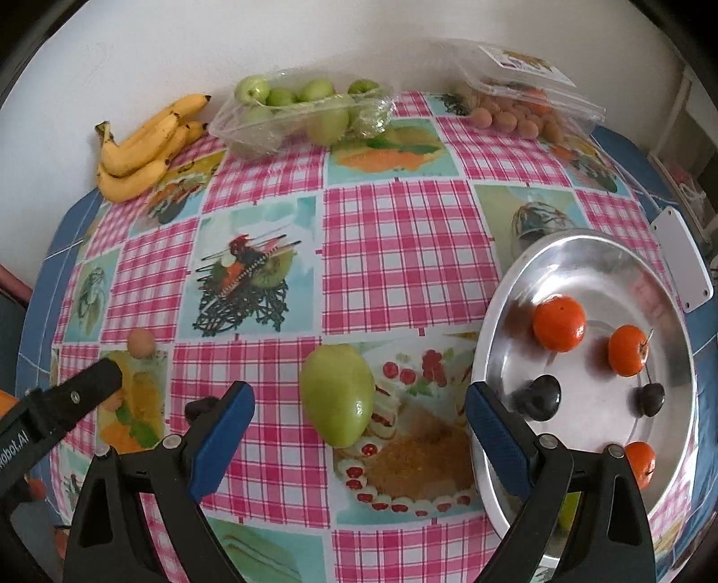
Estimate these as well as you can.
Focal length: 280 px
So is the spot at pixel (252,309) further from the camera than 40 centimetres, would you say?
No
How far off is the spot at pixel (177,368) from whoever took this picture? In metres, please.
0.174
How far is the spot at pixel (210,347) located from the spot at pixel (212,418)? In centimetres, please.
11.3
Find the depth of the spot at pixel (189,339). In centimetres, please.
18.2
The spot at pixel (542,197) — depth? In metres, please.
0.193
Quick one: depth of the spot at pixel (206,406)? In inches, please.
5.6
